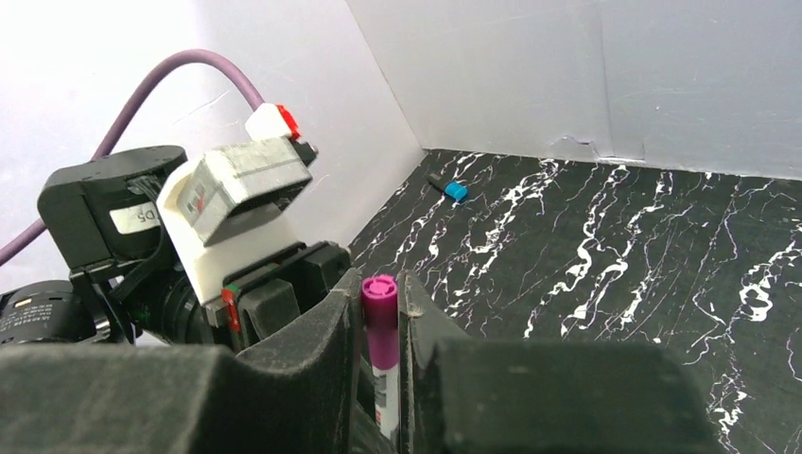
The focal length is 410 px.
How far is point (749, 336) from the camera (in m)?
0.379
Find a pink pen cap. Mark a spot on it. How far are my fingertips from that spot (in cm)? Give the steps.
Where the fingertips would meet: pixel (379, 280), depth: about 14.9 cm
Pink pen cap: pixel (379, 288), depth: about 13.6 cm
Forward = object depth - fingertip depth = 13.6 - 14.9 = -1.3 cm
Right of the fingertips: about 0.1 cm
Down from the fingertips: about 0.1 cm
Straight-line distance = sqrt(forward^2 + right^2 + down^2) = sqrt((-1.3)^2 + 0.1^2 + 0.1^2) = 1.3 cm
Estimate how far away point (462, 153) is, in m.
0.797
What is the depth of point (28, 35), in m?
0.446
